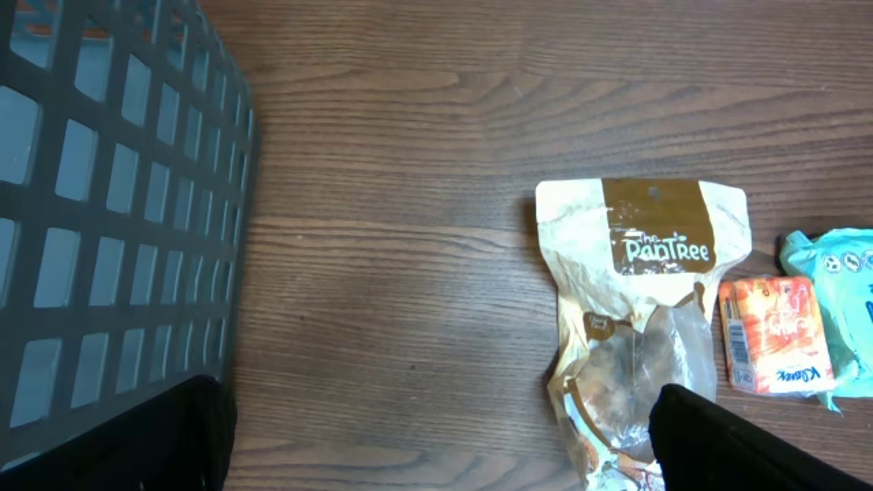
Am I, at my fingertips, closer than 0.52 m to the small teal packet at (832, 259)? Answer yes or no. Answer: Yes.
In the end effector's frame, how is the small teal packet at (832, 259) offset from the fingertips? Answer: Right by 0.267 m / down by 0.066 m / forward by 0.193 m.
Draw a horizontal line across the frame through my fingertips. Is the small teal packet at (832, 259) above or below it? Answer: Above.
